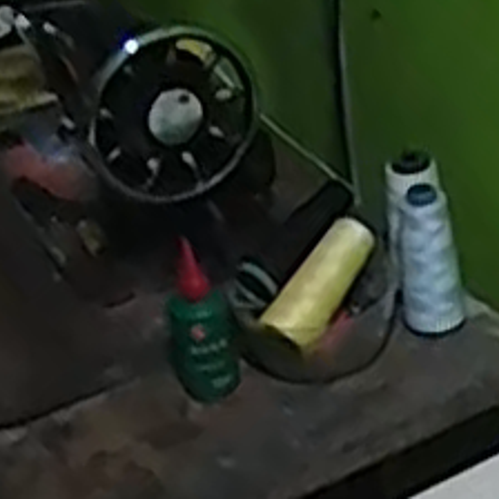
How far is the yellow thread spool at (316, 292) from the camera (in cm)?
101.0
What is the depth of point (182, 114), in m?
1.028
